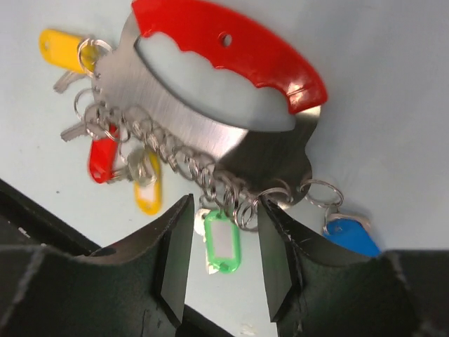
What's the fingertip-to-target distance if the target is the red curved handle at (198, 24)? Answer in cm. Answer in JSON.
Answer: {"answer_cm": 9.5}
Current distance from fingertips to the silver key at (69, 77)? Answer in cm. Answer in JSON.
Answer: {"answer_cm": 14.3}
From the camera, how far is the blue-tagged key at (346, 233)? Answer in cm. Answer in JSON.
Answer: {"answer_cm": 15.1}
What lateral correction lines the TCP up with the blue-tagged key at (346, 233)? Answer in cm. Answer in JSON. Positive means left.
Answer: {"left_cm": -6.7}
